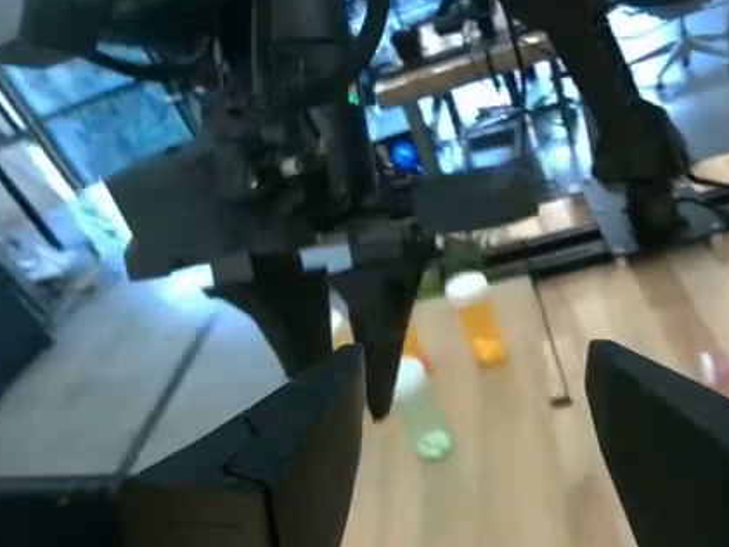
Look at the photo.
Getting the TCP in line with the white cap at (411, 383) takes 0.017 m left and 0.101 m down.
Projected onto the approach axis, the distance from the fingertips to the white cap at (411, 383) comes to 0.161 m.
